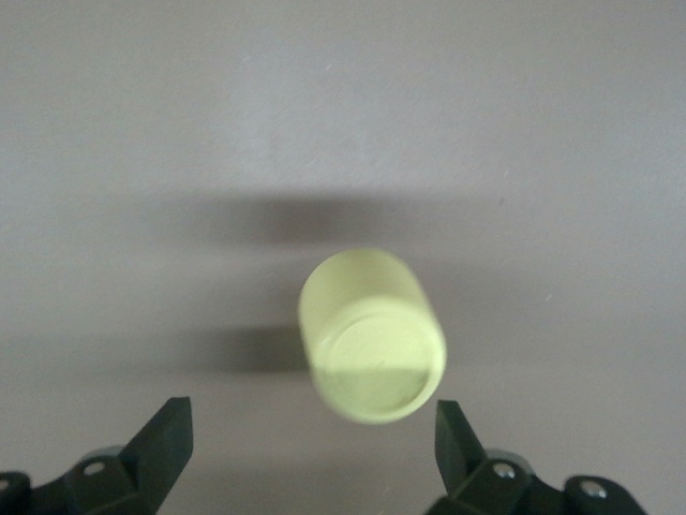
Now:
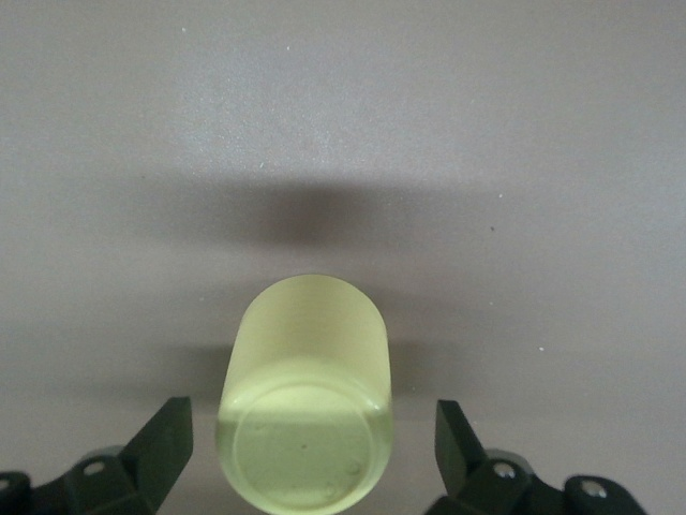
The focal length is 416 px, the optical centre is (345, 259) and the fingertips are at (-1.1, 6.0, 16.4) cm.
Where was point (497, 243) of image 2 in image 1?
[507, 228]
